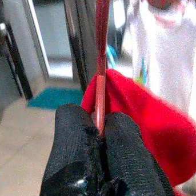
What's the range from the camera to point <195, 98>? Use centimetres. Around 52.7 cm.
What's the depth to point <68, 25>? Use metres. 0.733 m.
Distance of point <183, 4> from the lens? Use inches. That's 23.4 in.
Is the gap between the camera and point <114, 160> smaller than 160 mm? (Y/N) Y
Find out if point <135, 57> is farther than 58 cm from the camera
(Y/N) Y
